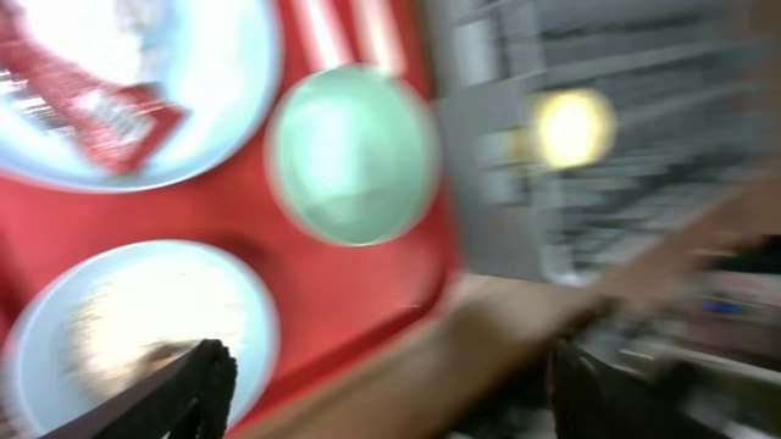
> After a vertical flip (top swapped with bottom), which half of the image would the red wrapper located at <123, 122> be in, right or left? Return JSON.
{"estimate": "left"}
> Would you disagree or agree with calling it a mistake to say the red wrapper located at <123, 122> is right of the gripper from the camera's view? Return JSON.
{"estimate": "agree"}
